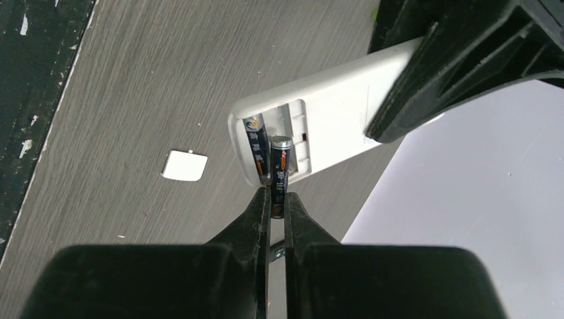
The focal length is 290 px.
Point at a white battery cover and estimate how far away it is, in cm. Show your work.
Location: (185, 165)
Endpoints: (179, 180), (189, 151)
Size in pixels = sqrt((189 - 179)**2 + (180 - 151)**2) = 31 px
Real size ~ 3.8 cm
Depth = focal length * real size / size in pixels = 290 * 3.8 / 31 = 35.5 cm
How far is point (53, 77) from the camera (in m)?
0.221
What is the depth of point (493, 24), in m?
0.112
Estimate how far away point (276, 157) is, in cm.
12.6
